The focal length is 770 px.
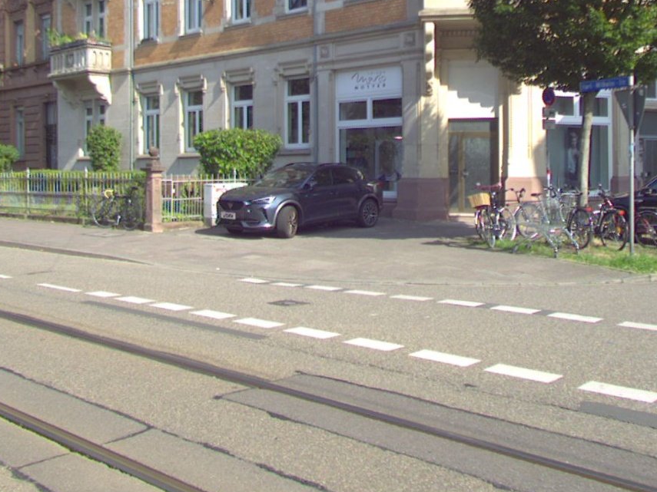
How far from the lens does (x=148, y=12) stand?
27804mm

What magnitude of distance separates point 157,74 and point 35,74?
29.3ft

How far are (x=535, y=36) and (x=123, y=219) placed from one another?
10.2 meters

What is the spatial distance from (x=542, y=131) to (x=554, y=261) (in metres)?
4.76

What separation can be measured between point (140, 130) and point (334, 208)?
13.4 m

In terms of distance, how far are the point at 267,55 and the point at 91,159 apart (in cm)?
877

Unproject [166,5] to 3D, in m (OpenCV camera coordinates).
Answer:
(-5.70, -8.18, 26.18)

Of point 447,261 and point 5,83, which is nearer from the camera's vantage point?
point 447,261

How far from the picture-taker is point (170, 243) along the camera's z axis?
15290 mm

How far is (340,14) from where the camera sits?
20.7 m

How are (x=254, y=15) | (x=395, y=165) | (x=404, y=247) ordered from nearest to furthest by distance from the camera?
(x=404, y=247)
(x=395, y=165)
(x=254, y=15)

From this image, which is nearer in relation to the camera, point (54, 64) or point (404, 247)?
point (404, 247)

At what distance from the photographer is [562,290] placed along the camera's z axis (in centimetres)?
989

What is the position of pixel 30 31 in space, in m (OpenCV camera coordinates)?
(-13.12, -9.14, 32.90)

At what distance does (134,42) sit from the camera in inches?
1089

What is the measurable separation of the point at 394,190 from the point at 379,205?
2.08 metres

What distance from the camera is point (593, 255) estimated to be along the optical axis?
41.2ft

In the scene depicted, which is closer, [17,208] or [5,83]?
[17,208]

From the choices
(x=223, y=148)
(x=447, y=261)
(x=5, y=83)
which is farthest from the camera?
(x=5, y=83)

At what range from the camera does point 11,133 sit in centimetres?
3456

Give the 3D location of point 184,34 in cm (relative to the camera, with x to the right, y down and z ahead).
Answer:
(-498, -711, 2589)

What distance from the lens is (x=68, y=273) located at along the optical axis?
11.5m

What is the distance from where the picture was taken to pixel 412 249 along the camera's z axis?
13.9m
